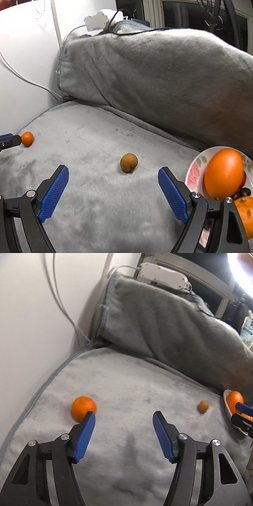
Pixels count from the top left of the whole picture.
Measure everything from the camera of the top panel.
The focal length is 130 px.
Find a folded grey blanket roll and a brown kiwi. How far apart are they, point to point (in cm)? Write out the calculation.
Folded grey blanket roll: at (164, 69), depth ≈ 17.3 cm
Brown kiwi: at (128, 162), depth ≈ 19.3 cm
Gap in the image plane ≈ 15.5 cm
Depth gap = 19.3 − 17.3 = 2.0 cm
Straight-line distance = √(gap in the image plane² + depth gap²) = √(15.5² + 2.0²) = 15.6 cm
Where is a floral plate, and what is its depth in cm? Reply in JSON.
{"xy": [194, 174], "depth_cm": 15.3}
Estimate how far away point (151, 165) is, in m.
0.20
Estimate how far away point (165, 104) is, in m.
0.21
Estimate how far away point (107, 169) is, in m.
0.21
